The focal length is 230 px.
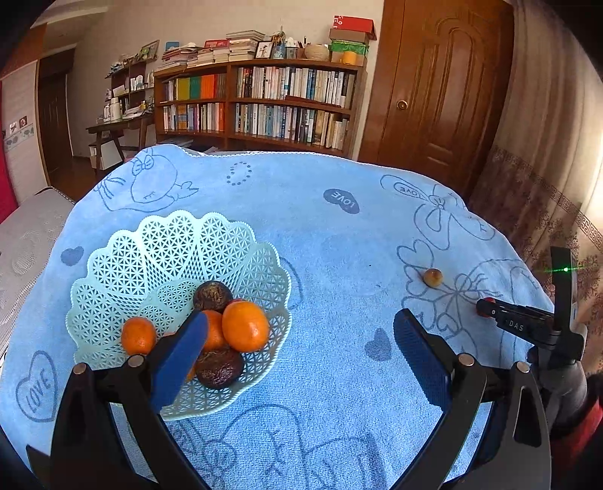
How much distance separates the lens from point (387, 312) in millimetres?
244

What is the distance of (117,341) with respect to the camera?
6.18 inches

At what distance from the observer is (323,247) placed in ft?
1.024

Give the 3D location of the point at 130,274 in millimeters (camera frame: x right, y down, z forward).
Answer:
(-190, 31, 211)

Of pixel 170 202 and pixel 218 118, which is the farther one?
pixel 218 118

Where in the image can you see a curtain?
(547, 189)

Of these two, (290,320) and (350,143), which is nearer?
(290,320)

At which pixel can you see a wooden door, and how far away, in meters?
(445, 87), 0.935 meters

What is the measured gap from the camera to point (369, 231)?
1.157 feet

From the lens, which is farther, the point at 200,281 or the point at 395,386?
the point at 200,281

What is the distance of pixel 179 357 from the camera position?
76 millimetres

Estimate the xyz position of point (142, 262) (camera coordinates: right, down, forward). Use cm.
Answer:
(-18.1, 1.7, 22.4)

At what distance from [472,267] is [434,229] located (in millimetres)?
103

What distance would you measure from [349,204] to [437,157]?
1226mm

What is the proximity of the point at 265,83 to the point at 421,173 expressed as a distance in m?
1.149

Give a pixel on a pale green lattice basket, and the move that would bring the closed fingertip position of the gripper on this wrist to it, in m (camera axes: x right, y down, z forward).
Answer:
[166,245], offset (-0.156, -0.036, 0.112)

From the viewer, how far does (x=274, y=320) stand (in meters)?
0.181

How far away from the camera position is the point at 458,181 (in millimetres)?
1227

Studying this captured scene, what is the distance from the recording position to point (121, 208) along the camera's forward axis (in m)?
0.276

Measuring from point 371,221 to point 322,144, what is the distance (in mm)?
1081

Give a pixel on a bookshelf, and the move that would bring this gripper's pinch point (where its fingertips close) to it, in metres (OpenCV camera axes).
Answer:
[264, 106], offset (-0.220, -0.926, 1.133)
